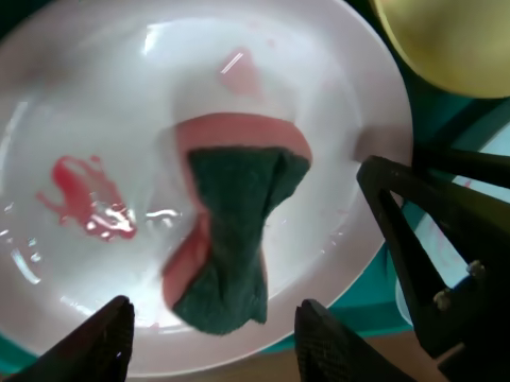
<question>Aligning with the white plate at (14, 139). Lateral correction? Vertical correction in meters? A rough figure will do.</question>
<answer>0.07 to the left, 0.04 up</answer>
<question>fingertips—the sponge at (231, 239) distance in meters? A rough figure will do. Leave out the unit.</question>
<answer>0.04</answer>
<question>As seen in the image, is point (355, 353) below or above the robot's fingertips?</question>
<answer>below</answer>
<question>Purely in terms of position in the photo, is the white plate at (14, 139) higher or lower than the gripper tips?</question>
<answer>higher</answer>
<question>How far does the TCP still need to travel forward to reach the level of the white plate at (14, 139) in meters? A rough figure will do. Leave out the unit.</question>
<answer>0.04</answer>
